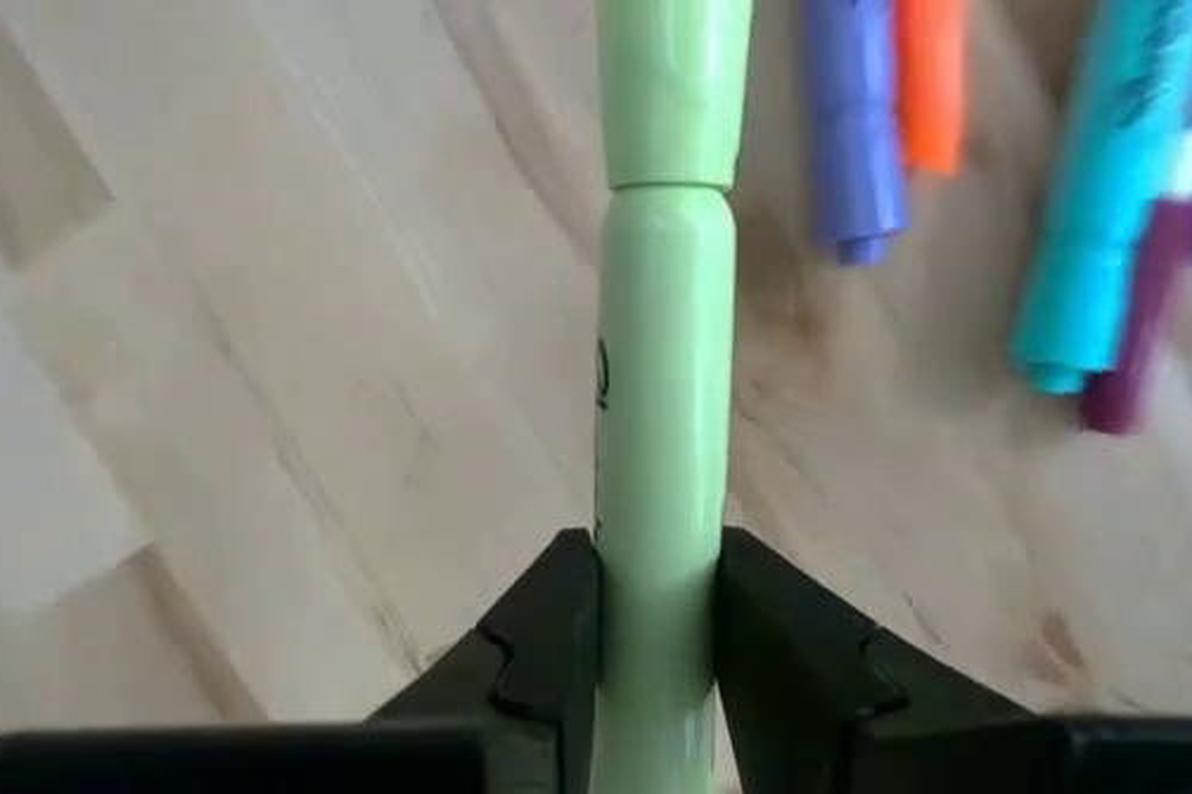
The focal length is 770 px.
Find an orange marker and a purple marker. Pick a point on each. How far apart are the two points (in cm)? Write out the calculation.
Orange marker: at (941, 39), depth ≈ 14.7 cm
Purple marker: at (863, 221), depth ≈ 14.8 cm
Gap in the image plane ≈ 3.9 cm
Depth gap = 14.8 - 14.7 = 0.1 cm
Total distance = √(gap in the image plane² + depth gap²) = √(3.9² + 0.1²) = 3.9 cm
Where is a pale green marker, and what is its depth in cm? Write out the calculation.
Pixel: (674, 43)
Edge pixels: (598, 425), (726, 427)
Span in the image = √((726 - 598)² + (427 - 425)²) = 128 px
True span ≈ 1.5 cm
Distance from the camera = focal length × true span / span in the image = 770 × 1.5 / 128 = 9.0 cm
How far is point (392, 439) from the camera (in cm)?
17.6
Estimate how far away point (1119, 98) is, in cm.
13.9
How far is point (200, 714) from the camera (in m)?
0.191
